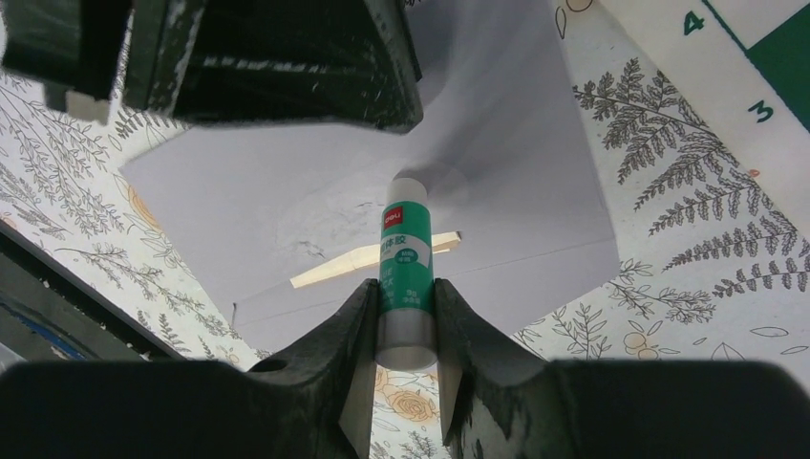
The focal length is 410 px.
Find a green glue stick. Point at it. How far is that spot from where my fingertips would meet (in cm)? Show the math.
Where the fingertips would meet: pixel (406, 285), depth ≈ 14.9 cm
Green glue stick: pixel (406, 325), depth ≈ 12.4 cm
Ahead = object depth − fingertip depth = 12.4 − 14.9 = -2.5 cm
Right of the fingertips ≈ 0.0 cm
Down from the fingertips ≈ 0.9 cm
Total distance = √(ahead² + right² + down²) = √((-2.5)² + 0.0² + 0.9²) = 2.7 cm
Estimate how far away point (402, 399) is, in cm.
25.2
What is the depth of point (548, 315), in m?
0.192
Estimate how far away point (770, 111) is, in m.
0.130
